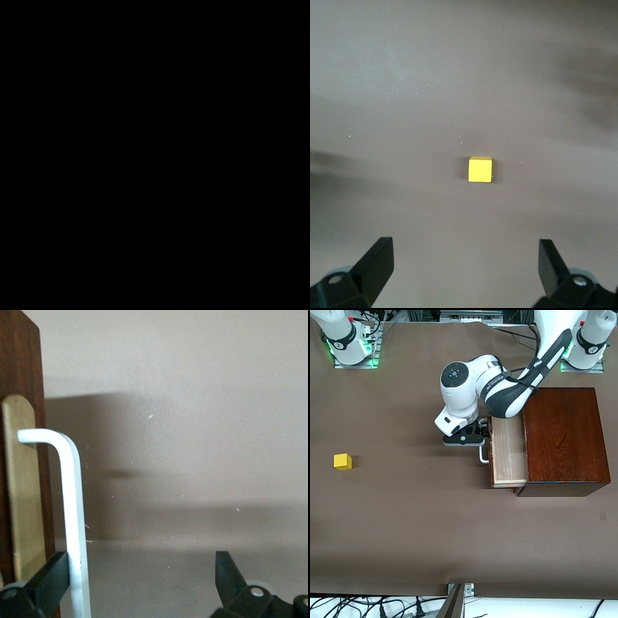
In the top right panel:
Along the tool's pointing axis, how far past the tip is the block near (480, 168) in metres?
Something like 0.374 m.
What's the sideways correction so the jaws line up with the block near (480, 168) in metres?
It's 0.005 m to the right.
